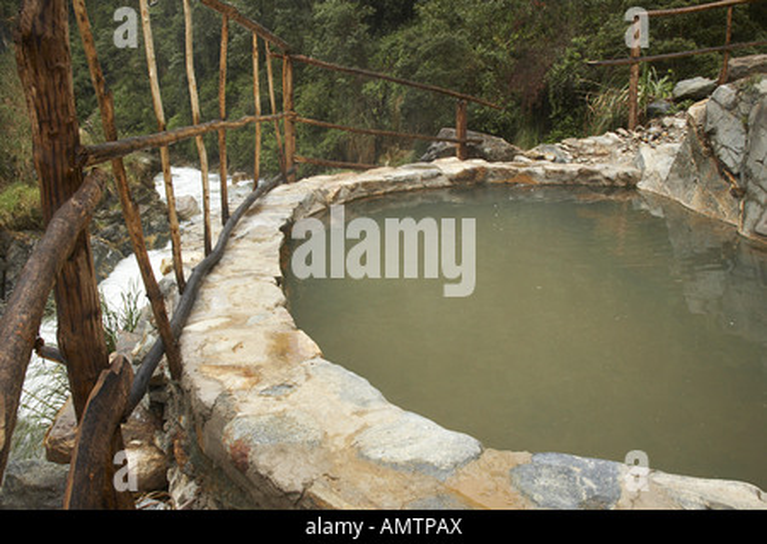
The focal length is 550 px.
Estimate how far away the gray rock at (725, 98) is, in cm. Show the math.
Edges: (713, 91), (735, 104)
True span ~ 17.8 cm
Span in the image = sqrt((735 - 713)**2 + (104 - 91)**2) = 26 px
Distance = focal length * true span / span in the image = 550 * 17.8 / 26 = 376.5 cm
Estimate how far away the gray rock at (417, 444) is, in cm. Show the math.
Edges: (365, 428), (467, 462)
True span ~ 26.4 cm
Span in the image = sqrt((467 - 365)**2 + (462 - 428)**2) = 108 px
Distance = focal length * true span / span in the image = 550 * 26.4 / 108 = 134.4 cm
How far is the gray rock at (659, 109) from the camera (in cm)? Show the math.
Edges: (646, 110), (672, 107)
True span ~ 29.3 cm
Span in the image = sqrt((672 - 646)**2 + (110 - 107)**2) = 26 px
Distance = focal length * true span / span in the image = 550 * 29.3 / 26 = 619.8 cm
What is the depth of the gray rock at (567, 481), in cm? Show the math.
Edges: (511, 479), (621, 485)
True span ~ 24.6 cm
Span in the image = sqrt((621 - 511)**2 + (485 - 479)**2) = 110 px
Distance = focal length * true span / span in the image = 550 * 24.6 / 110 = 123.0 cm
